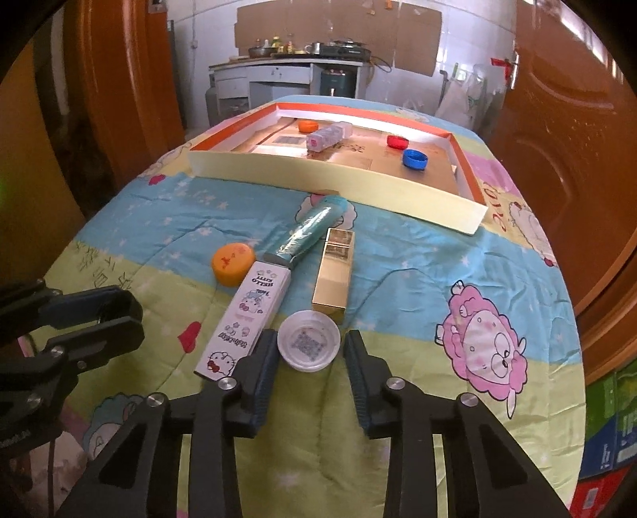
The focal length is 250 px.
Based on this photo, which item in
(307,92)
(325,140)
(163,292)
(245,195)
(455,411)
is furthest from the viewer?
(307,92)

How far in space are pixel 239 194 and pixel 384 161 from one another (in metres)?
0.166

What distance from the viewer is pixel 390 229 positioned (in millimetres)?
186

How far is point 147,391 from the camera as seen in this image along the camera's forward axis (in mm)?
103

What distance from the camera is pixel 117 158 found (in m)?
0.222

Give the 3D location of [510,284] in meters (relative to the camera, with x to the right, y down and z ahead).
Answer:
(0.161, 0.009, 0.154)

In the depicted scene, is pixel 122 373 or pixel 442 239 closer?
pixel 122 373

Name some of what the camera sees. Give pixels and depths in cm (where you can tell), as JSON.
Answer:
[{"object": "white cartoon carton", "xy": [249, 317], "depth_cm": 12.5}, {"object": "clear plastic cap", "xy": [309, 346]}, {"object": "glossy gold box", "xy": [334, 274], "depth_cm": 13.6}, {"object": "teal tube", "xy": [315, 229], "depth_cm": 16.9}]

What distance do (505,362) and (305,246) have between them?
156mm

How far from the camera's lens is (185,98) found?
78.97 inches

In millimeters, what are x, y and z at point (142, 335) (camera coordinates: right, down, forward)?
(-88, 32, 101)

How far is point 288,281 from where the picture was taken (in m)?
0.146

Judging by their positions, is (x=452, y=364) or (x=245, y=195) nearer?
(x=452, y=364)

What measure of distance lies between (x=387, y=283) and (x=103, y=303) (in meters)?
0.176

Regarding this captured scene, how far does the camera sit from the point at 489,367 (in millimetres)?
114

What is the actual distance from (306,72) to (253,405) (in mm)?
1842

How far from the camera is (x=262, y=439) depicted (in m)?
0.094

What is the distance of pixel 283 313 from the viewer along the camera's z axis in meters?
0.138
